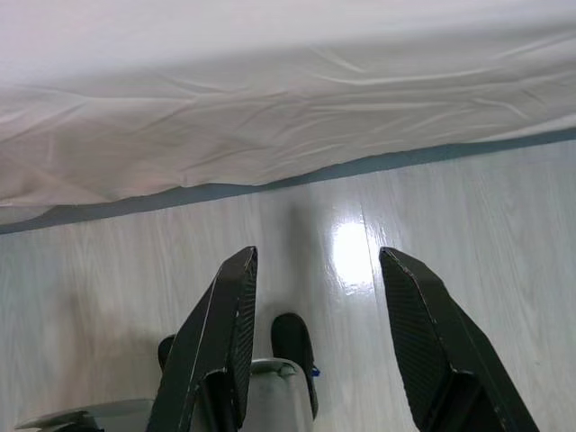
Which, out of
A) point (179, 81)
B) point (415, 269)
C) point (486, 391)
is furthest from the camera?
point (179, 81)

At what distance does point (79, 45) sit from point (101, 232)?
525 mm

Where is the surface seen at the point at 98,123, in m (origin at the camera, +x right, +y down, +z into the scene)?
(-0.134, -0.061, 0.257)

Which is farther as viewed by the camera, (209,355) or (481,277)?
(481,277)

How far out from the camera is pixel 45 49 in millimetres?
220

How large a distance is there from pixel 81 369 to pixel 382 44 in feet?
2.335

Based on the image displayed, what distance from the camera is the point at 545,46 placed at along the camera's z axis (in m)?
0.229

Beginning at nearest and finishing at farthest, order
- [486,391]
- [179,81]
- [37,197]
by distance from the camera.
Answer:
[486,391] < [179,81] < [37,197]

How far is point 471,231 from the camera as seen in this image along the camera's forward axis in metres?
0.650

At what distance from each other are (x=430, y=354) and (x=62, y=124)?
27.4 centimetres

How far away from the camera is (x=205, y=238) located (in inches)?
25.74

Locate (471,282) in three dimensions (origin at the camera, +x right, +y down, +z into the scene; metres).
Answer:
(0.322, 0.127, 0.642)

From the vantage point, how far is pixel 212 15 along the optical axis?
0.713 ft

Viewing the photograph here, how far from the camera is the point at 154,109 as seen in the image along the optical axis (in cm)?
25.0

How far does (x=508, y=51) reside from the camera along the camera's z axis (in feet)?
0.753

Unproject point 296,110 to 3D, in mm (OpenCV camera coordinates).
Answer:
(6, -74, 270)

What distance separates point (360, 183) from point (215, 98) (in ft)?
1.458

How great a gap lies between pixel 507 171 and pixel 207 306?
28.46 inches

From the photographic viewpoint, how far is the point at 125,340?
0.640 metres

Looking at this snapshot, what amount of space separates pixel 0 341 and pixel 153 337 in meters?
0.289

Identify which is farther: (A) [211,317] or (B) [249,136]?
(B) [249,136]

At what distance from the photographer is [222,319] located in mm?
78

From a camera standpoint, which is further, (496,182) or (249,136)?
(496,182)
